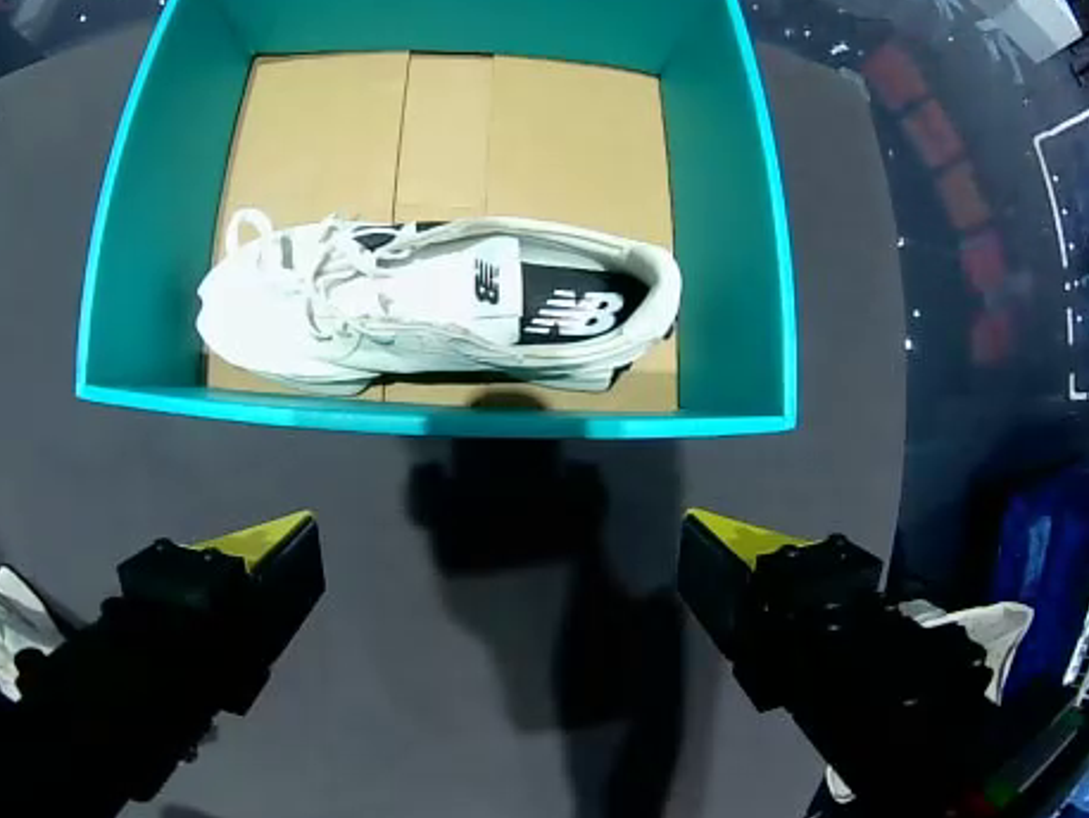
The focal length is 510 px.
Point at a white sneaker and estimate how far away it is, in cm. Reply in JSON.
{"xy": [334, 305], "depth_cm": 25.6}
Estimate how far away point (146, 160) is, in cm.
23.4
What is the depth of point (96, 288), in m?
0.202
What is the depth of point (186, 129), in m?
0.276
